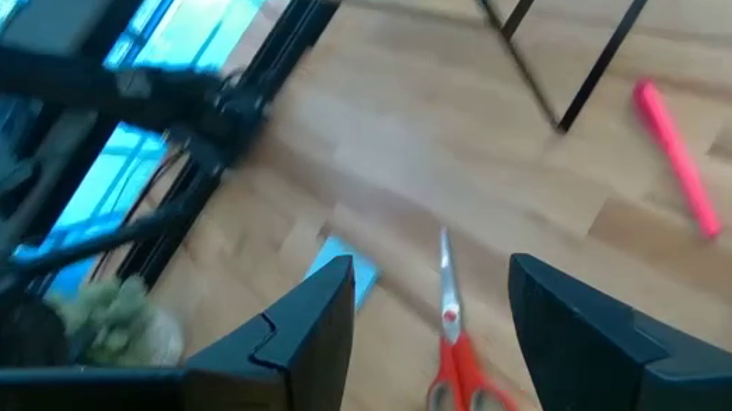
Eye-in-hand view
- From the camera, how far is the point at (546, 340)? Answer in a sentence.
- The distance from the camera to the point at (546, 340) is 8.4 cm.
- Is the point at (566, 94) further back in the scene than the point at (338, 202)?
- no
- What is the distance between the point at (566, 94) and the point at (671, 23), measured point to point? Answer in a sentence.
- The distance of the point at (566, 94) from the point at (671, 23) is about 10.1 cm.
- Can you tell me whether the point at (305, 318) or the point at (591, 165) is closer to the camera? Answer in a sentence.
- Checking the point at (305, 318) against the point at (591, 165), the one with less depth is the point at (305, 318).
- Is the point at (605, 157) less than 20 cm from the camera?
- no
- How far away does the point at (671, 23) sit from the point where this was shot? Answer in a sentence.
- From where the picture was taken, the point at (671, 23) is about 36.3 cm away.
